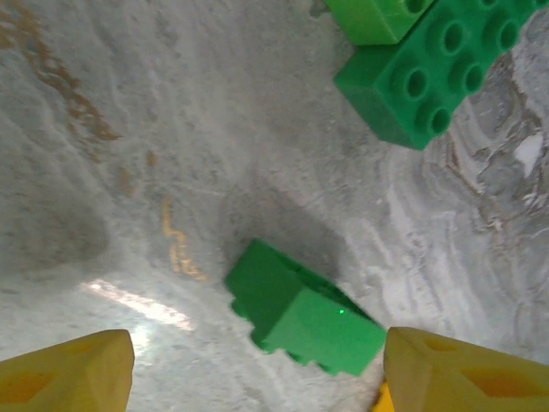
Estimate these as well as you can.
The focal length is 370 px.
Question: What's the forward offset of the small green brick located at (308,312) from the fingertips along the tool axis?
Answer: Roughly 1.4 centimetres ahead of the tips.

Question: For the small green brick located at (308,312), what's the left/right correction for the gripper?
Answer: About 1.5 centimetres to the right, I think.

